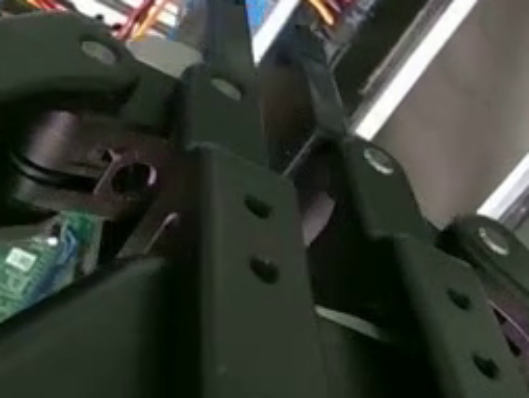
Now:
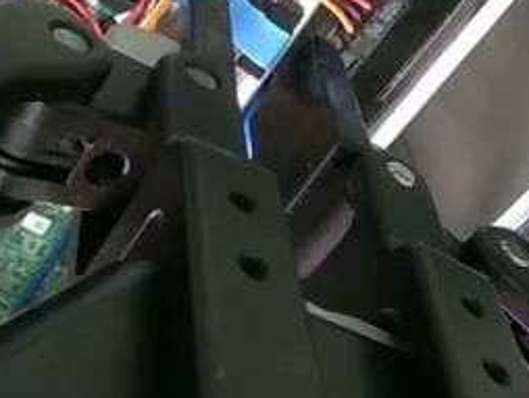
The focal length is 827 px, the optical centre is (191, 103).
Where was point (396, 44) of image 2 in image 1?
[375, 36]
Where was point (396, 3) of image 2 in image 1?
out of view
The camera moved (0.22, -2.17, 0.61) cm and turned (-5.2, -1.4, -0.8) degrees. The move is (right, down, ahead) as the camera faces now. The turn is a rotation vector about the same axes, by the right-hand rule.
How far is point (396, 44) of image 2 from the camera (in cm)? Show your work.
Same point in image 1: (375, 36)
Lens distortion: small
Corrected for the turn = (375, 36) rotated by (5.2, 1.4, 0.8) degrees = (400, -38)
Shift in y = -38 - 44 = -82 px
Pixels from centre = -38 - 103 = -141 px
Depth = (focal length · move down - pixels from centre · move ahead) / shift = (827 · (-2.17) - (-141) · 0.61) / (-82) = (-1794.59 - (-86.01)) / (-82) = -1708.58 / (-82) = 20.8 cm
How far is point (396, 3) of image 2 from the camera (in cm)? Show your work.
Same point in image 1: out of view, so can't triangulate
Depth by eye ≈ 19.6 cm
